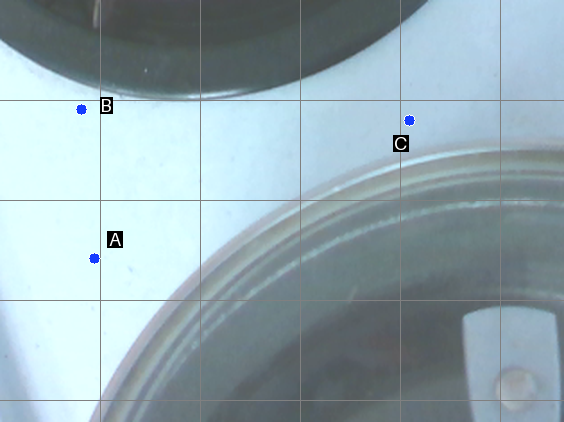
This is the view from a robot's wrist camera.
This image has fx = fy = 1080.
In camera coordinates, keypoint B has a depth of 31.1 cm.
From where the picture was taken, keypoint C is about 30.0 cm away.
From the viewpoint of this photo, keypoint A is 30.4 cm away.
